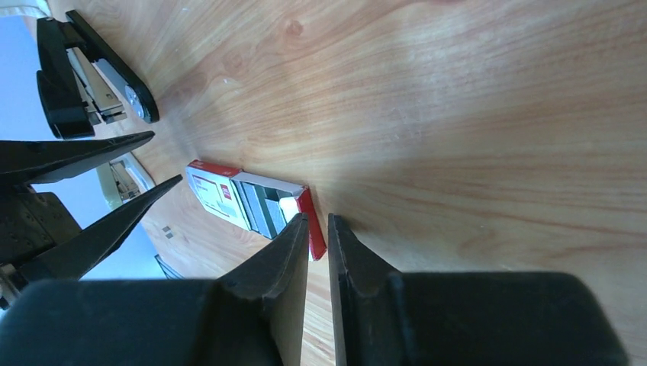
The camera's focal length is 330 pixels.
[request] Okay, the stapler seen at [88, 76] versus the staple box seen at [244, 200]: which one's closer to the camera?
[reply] The staple box.
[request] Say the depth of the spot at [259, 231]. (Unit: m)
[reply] 0.20 metres.
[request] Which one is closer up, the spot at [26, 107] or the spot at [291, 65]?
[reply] The spot at [291, 65].
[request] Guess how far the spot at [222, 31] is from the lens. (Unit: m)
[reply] 0.15 metres.
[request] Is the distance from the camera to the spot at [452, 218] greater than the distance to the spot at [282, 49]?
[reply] No.
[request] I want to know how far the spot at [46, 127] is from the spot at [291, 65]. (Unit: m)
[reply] 0.73 metres.
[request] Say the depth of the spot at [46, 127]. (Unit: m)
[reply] 0.63 metres.
